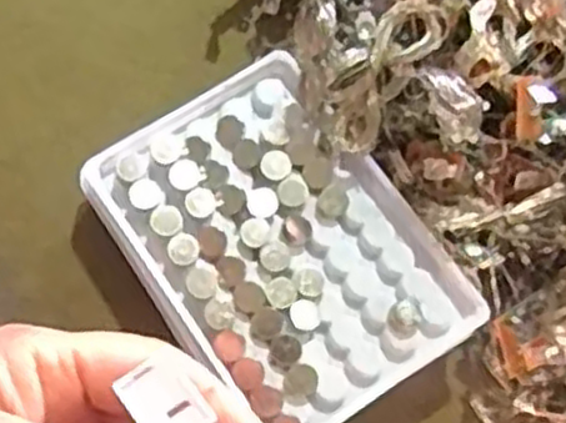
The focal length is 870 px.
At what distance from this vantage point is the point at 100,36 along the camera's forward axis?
0.370 metres

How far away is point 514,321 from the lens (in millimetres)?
327

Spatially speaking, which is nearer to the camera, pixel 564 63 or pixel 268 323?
pixel 268 323

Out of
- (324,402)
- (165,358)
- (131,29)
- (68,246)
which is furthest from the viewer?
(131,29)

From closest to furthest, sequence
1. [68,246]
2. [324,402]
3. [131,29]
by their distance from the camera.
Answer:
[324,402] < [68,246] < [131,29]

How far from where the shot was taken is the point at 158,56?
0.370 metres

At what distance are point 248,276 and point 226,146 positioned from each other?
5.2cm

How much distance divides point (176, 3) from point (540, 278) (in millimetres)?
188

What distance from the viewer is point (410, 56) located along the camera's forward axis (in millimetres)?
320

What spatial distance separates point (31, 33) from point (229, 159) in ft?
0.362

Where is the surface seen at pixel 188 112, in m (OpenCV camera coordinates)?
(-0.037, -0.038, 0.333)

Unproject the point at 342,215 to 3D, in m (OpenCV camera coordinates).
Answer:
(0.022, 0.002, 0.328)

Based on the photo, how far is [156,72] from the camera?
1.206ft

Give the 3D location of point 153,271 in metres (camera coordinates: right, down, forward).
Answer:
(-0.048, 0.022, 0.318)

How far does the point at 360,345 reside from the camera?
0.315m

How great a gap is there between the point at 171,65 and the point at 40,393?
168mm

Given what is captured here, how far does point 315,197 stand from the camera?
328 millimetres

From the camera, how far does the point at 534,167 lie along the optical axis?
0.337 metres

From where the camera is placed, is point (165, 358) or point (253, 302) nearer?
point (165, 358)

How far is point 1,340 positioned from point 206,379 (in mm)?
63

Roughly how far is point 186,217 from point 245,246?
0.078 ft

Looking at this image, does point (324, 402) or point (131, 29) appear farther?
point (131, 29)

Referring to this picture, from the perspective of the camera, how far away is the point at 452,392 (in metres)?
0.342
